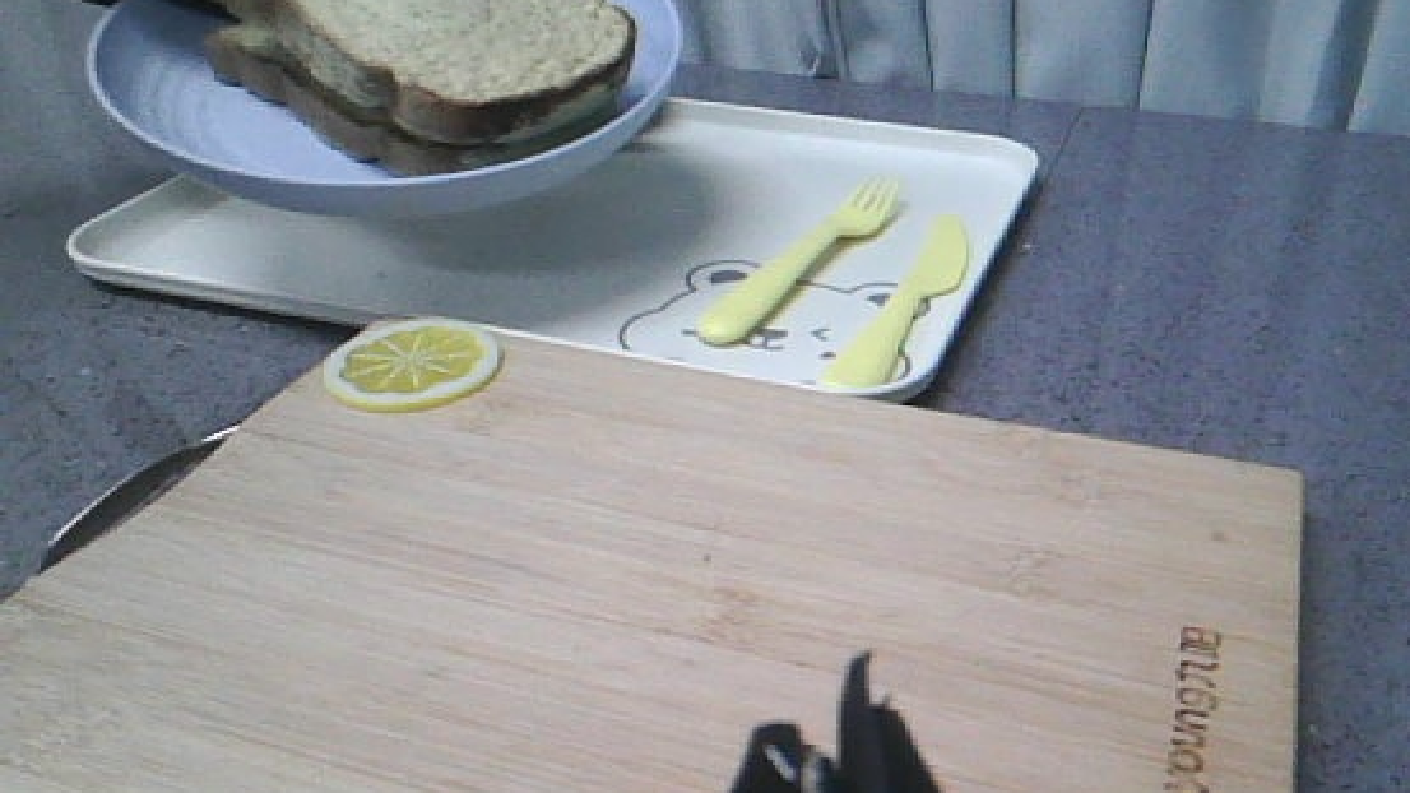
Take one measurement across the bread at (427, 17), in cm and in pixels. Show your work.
True size ≈ 15.5 cm
Endpoints: (235, 17), (628, 17)
Size in pixels = 628 - 235 = 393 px
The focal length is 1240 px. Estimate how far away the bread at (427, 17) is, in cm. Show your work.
Distance = focal length · true size / size in pixels = 1240 · 15.5 / 393 = 48.9 cm
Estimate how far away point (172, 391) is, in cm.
45.5
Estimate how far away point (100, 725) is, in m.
0.298
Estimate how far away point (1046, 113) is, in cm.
69.2
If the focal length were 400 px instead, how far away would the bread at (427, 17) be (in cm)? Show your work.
Distance = focal length · true size / size in pixels = 400 · 15.5 / 393 = 15.8 cm
